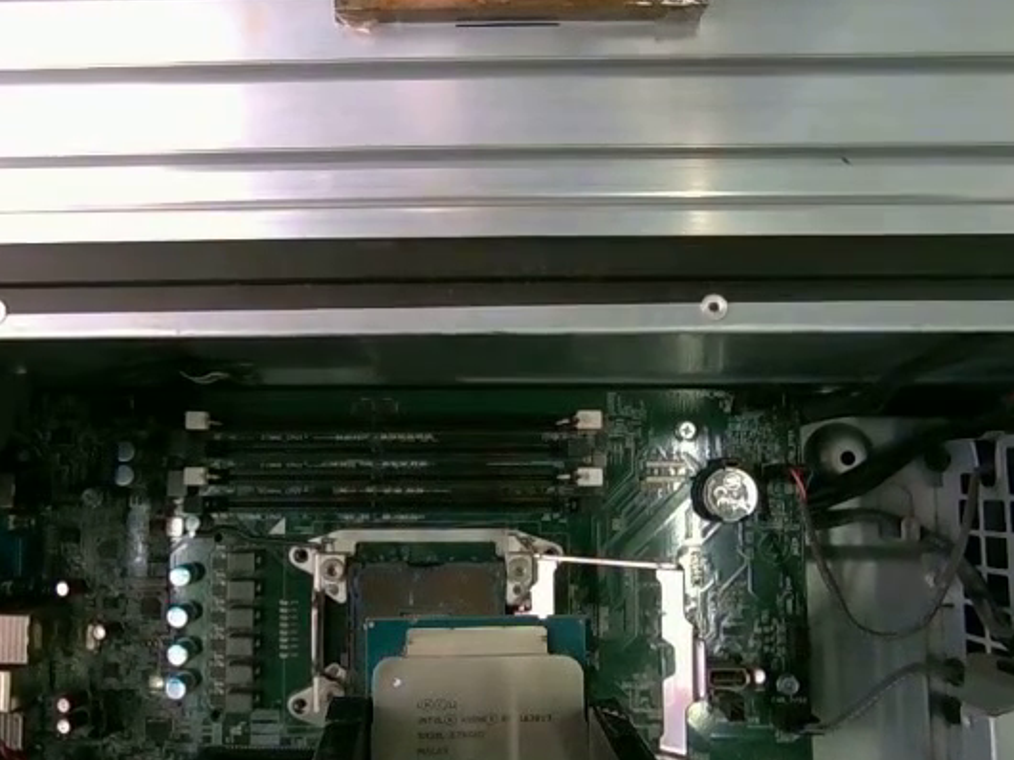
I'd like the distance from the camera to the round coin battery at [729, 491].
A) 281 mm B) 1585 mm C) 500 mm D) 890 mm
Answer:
A
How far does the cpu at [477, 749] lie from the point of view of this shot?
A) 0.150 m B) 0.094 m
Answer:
A
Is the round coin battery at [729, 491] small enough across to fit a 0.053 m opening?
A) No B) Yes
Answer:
B
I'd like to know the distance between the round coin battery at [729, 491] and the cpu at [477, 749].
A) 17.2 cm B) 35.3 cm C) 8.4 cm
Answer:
A
